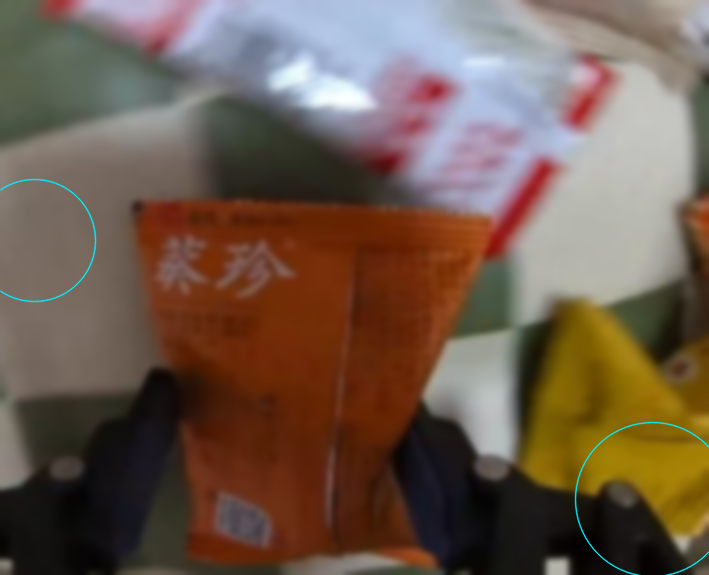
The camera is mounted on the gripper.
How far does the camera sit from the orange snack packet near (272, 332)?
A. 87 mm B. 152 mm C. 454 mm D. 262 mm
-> A
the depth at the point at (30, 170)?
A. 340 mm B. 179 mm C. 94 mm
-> C
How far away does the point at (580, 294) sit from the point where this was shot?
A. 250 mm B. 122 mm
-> B
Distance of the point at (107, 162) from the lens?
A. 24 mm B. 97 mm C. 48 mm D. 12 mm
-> B
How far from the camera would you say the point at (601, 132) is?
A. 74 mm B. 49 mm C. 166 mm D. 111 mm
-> D
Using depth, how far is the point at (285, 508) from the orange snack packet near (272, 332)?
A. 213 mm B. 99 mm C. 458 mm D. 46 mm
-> D
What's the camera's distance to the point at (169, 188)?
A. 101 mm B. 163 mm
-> A
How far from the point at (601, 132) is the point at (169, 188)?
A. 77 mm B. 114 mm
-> B
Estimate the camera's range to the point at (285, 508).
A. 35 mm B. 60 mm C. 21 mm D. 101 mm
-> D
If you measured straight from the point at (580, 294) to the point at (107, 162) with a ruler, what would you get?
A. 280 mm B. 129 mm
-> B
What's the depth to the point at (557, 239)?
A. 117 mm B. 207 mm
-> A
